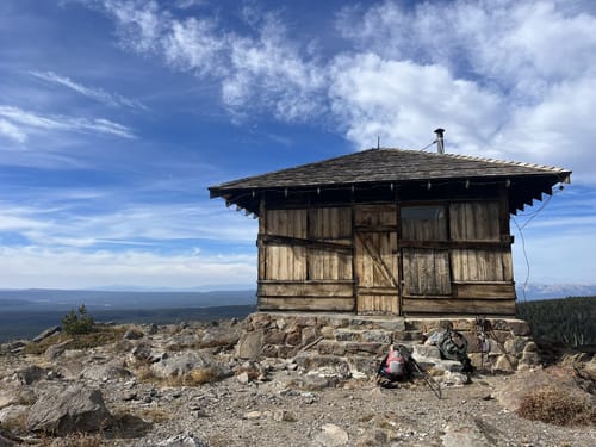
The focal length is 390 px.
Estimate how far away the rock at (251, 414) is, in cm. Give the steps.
Edges: (243, 415), (261, 415)
Actual size ≈ 34.5 cm
Size in pixels = 261 - 243 = 18 px
Depth = focal length * actual size / size in pixels = 390 * 34.5 / 18 = 747.5 cm
